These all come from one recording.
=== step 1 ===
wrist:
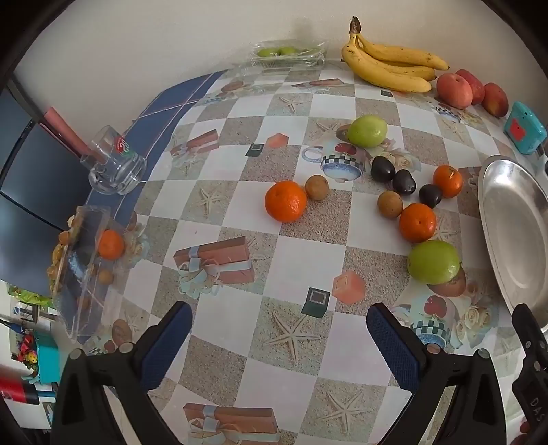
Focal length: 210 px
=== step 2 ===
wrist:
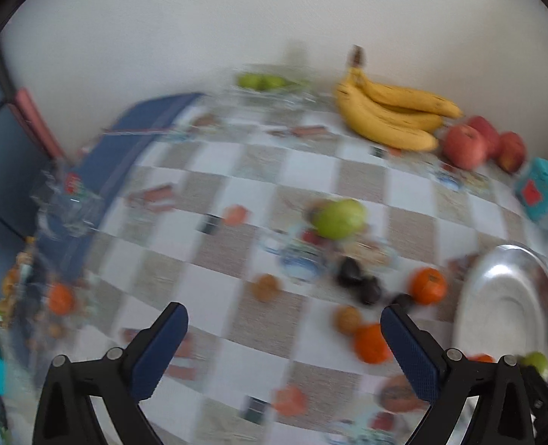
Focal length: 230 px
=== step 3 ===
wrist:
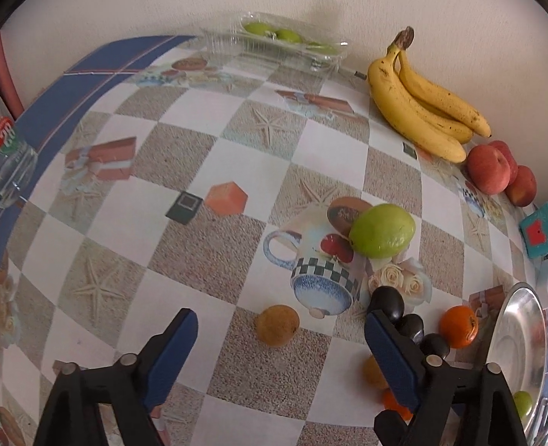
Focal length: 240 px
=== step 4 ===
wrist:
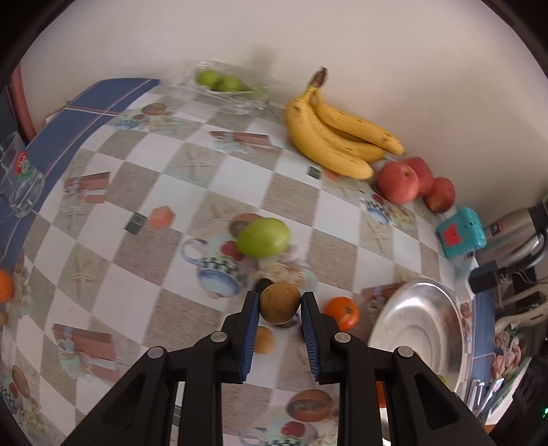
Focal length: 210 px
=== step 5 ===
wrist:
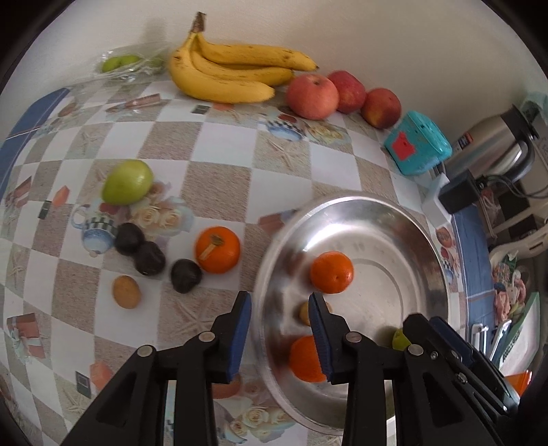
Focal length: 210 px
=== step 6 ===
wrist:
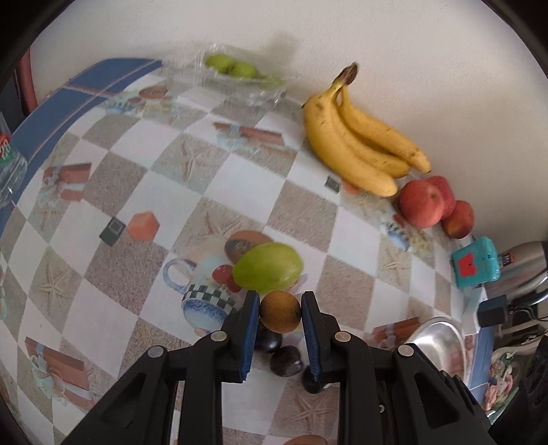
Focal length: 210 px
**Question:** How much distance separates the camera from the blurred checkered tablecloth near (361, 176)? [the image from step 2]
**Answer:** 0.276 m

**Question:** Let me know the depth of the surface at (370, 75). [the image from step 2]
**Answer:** 0.343 m

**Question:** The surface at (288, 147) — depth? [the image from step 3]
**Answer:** 0.203 m

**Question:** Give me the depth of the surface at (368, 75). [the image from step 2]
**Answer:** 0.345 m

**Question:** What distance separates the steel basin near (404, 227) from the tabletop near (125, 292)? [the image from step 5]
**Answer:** 0.280 m

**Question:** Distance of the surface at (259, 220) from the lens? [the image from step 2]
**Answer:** 0.262 m

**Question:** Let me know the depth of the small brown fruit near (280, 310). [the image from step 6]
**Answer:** 0.116 m

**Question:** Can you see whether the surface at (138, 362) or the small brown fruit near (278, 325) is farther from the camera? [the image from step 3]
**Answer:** the small brown fruit near (278, 325)

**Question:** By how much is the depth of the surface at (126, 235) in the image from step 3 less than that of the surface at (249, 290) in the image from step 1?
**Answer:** 0.047 m

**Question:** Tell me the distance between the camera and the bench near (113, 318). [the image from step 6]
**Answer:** 0.124 m

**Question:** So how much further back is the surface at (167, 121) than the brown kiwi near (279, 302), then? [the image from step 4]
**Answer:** 0.151 m

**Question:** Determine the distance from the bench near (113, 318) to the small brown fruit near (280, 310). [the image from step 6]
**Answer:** 0.137 m

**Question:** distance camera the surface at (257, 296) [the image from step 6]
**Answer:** 0.117 m

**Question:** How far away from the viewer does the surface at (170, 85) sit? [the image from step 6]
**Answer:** 0.238 m

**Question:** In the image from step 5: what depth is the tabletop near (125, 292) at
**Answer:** 0.126 m

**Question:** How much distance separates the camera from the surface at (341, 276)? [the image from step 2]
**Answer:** 0.200 m

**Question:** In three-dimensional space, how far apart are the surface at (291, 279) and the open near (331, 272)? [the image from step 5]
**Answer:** 0.037 m

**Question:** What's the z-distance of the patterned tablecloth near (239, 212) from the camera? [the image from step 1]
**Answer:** 0.232 m

